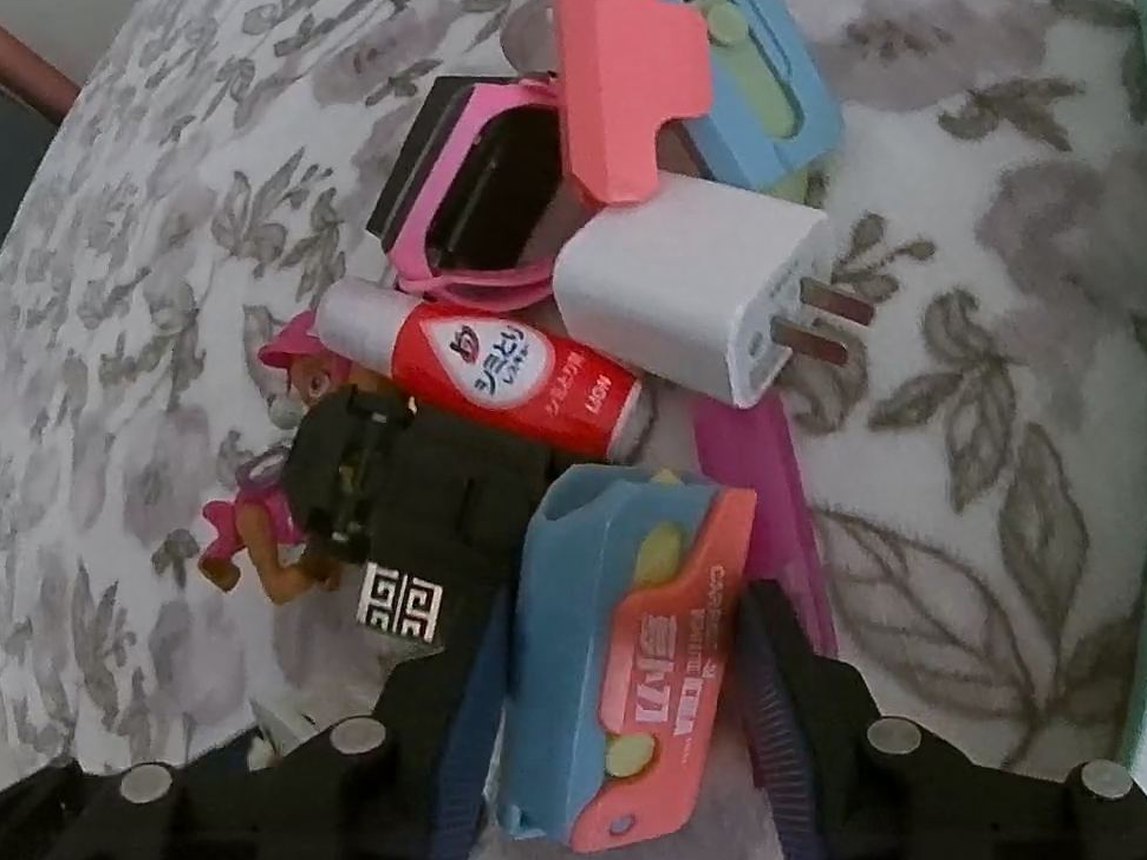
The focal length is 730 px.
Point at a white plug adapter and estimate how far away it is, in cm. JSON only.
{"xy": [699, 298], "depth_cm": 13.4}
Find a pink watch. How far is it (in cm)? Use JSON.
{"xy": [487, 221], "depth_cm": 18.1}
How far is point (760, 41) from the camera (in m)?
0.15
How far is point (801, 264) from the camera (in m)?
0.14
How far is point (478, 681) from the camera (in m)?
0.10
